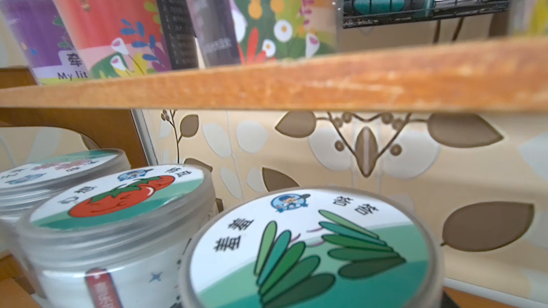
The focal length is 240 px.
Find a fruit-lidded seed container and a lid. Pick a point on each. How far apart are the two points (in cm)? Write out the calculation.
Fruit-lidded seed container: at (310, 273), depth ~ 6.9 cm
Lid: at (65, 172), depth ~ 17.1 cm
Offset in the image plane ~ 17.6 cm
Depth offset = 17.1 - 6.9 = 10.2 cm
Distance = sqrt(offset in the image plane**2 + depth offset**2) = sqrt(17.6**2 + 10.2**2) = 20.3 cm
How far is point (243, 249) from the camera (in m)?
0.079
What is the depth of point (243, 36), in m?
0.073
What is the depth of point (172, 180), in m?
0.140
